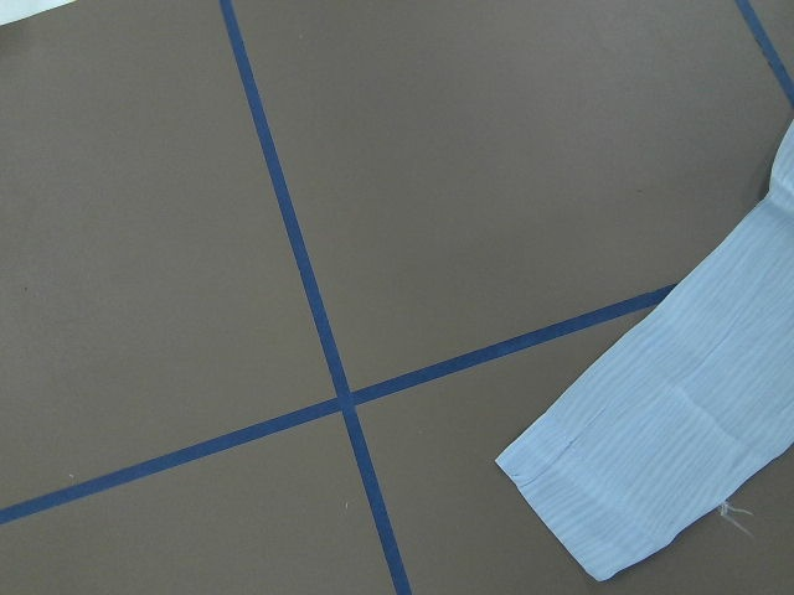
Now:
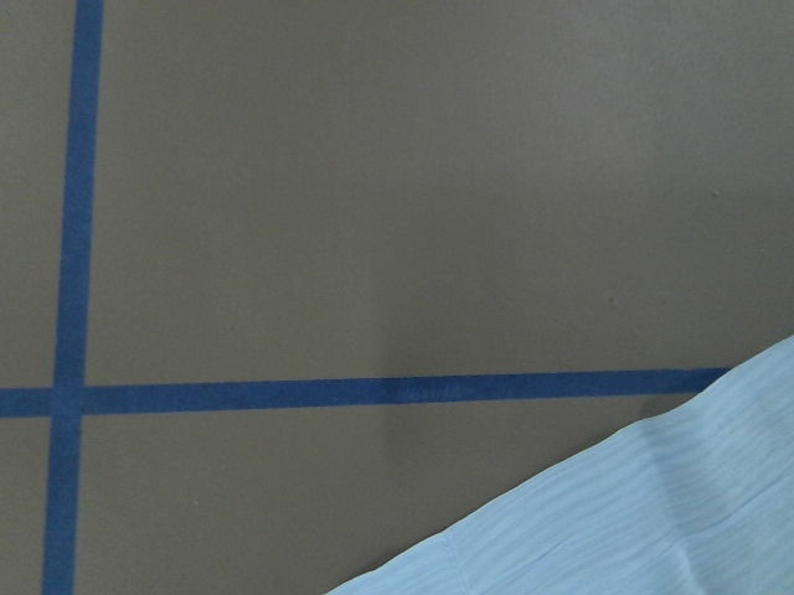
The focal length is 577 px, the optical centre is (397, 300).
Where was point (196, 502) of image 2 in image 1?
[420, 431]
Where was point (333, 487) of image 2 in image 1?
[482, 406]
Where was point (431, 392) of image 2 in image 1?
[515, 346]
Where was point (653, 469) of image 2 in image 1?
[649, 349]
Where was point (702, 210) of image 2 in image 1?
[633, 203]
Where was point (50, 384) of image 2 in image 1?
[335, 395]
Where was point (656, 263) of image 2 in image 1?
[615, 241]
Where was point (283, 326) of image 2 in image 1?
[432, 336]
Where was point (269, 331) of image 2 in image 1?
[426, 340]
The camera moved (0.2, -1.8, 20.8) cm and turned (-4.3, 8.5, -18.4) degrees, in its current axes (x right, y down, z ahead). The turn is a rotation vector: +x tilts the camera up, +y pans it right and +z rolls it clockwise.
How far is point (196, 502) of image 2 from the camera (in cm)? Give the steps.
In image 1: (420, 431)
Lens distortion: small
Corrected for the turn = (420, 431) rotated by (4.3, -8.5, 18.4) degrees = (300, 375)
Shift in y = 375 - 502 = -127 px
Pixels from centre = 375 - 300 = 75 px
Depth = (focal length × move down - pixels from centre × move ahead) / shift = (577 × (-1.8) - 75 × 20.8) / (-127) = (-1038.6 - 1560) / (-127) = -2598.6 / (-127) = 20.5 cm
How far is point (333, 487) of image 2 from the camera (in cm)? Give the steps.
In image 1: (482, 406)
Lens distortion: small
Corrected for the turn = (482, 406) rotated by (4.3, -8.5, 18.4) degrees = (367, 369)
Shift in y = 369 - 487 = -118 px
Pixels from centre = 369 - 300 = 69 px
Depth = (focal length × move down - pixels from centre × move ahead) / shift = (577 × (-1.8) - 69 × 20.8) / (-118) = (-1038.6 - 1435.2) / (-118) = -2473.8 / (-118) = 21.0 cm
